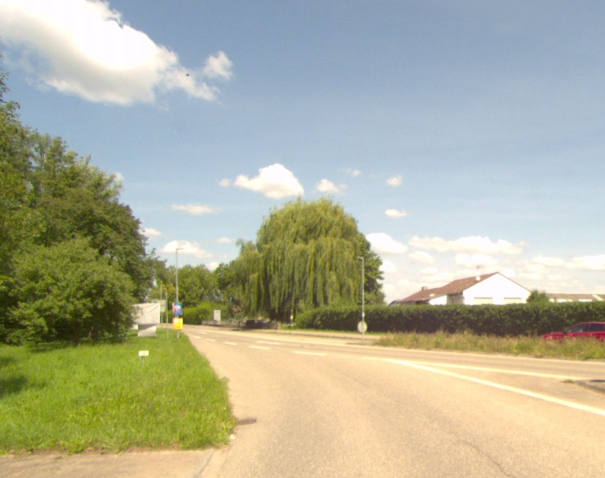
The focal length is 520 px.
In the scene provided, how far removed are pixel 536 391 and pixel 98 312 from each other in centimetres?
3008

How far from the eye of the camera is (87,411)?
1016cm

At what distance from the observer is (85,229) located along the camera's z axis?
147ft

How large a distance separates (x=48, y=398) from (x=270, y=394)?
14.7 ft

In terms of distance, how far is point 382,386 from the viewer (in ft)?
41.5

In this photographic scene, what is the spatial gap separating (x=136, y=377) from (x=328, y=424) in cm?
734

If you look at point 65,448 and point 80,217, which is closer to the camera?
point 65,448

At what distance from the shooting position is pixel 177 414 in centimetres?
942

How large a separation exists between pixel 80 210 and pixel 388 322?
80.0 ft

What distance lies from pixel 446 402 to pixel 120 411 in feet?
19.3

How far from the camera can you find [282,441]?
7.56m

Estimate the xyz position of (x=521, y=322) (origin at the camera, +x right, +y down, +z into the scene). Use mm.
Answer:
(13106, 4774, 29152)

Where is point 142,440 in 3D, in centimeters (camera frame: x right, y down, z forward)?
(-203, 268, 728)

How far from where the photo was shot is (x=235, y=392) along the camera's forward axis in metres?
12.9

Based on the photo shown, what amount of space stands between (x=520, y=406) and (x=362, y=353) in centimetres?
1383

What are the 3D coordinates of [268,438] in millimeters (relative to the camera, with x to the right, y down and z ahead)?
(-476, 2986, 7881)

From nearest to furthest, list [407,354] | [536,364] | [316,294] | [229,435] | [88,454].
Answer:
[88,454] < [229,435] < [536,364] < [407,354] < [316,294]

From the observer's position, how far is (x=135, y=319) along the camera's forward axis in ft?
123

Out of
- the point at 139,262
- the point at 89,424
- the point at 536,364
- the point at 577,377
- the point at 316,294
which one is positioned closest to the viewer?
the point at 89,424

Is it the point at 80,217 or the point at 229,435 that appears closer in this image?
the point at 229,435

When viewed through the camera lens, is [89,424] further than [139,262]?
No

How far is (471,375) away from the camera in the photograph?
13.9 m

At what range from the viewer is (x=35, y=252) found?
3658cm
